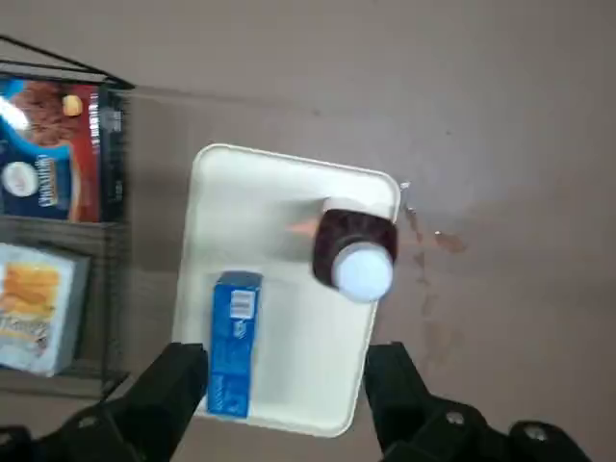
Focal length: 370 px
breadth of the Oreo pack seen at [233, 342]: 5 centimeters.
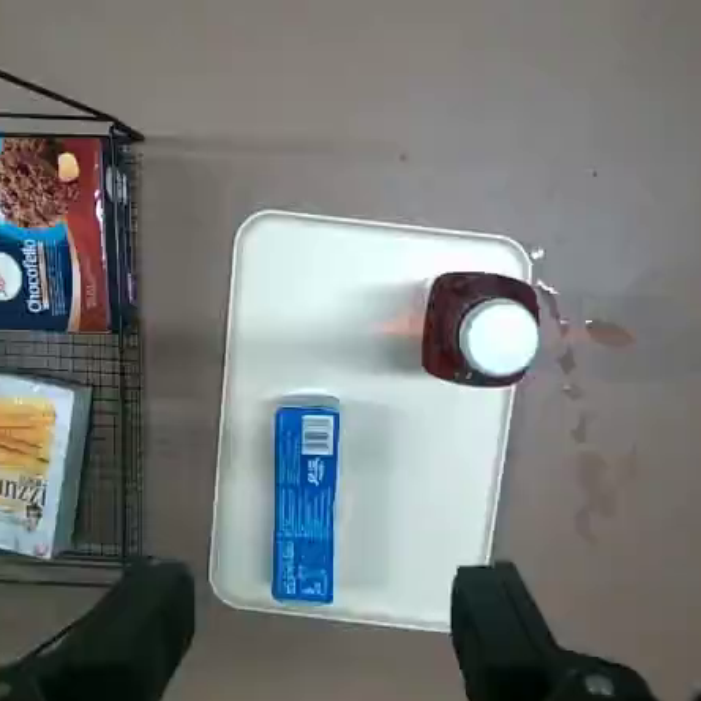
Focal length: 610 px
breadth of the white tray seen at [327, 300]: 27 centimeters.
